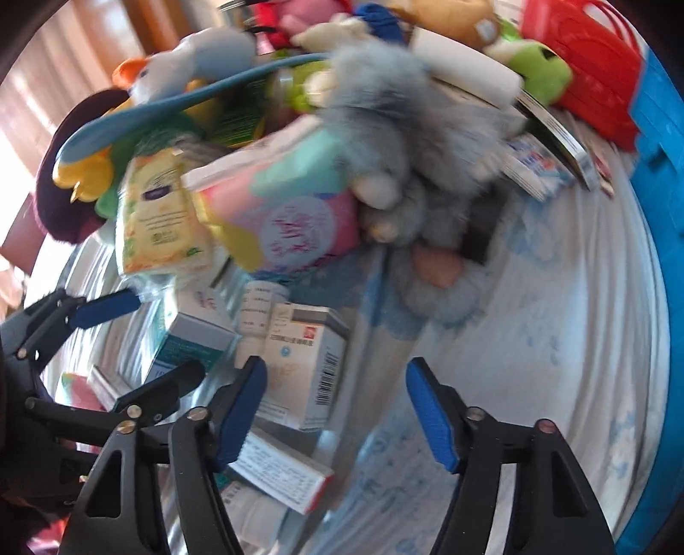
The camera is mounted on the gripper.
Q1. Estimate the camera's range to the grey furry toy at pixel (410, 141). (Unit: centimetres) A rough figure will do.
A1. about 11 cm

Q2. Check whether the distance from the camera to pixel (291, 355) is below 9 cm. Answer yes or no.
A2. no

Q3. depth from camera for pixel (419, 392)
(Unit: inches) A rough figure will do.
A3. about 4 in

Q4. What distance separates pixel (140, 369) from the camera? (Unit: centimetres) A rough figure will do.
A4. about 15 cm

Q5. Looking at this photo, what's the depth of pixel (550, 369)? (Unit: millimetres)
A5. about 122 mm

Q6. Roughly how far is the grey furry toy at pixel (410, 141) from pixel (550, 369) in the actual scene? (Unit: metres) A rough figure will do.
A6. about 0.16 m

